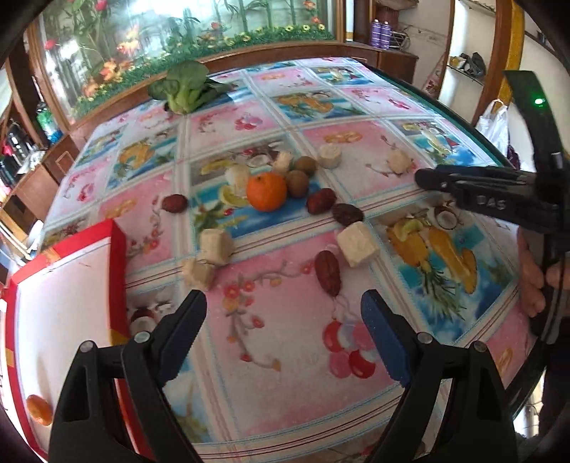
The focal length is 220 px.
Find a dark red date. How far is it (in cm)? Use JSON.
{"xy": [328, 272], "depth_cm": 14.2}
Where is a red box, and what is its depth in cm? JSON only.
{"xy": [119, 249], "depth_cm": 16.3}
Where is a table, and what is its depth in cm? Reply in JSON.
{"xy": [285, 392], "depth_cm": 10.9}
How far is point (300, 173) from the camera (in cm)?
18.5
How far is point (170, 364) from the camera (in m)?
0.063
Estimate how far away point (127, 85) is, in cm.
74.8
